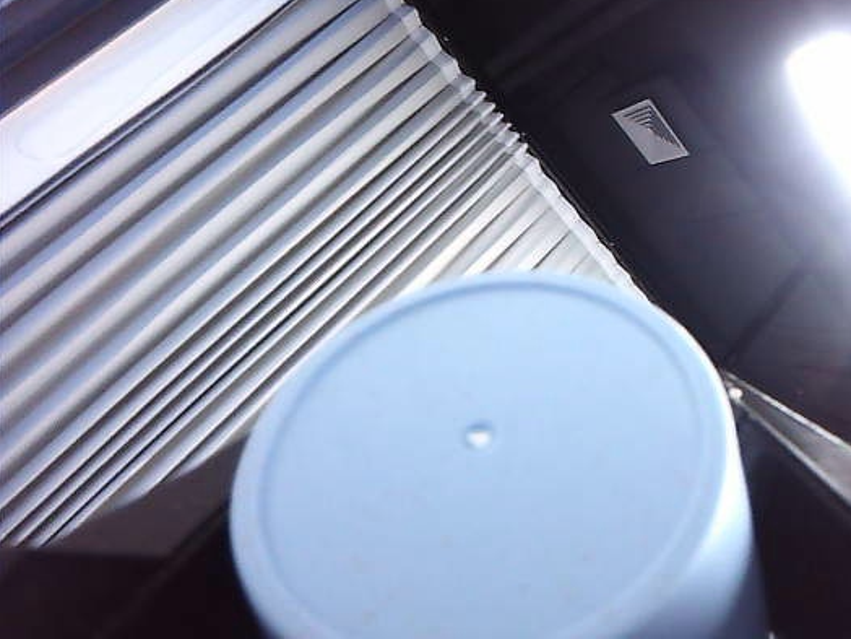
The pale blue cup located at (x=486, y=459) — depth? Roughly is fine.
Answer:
9 centimetres
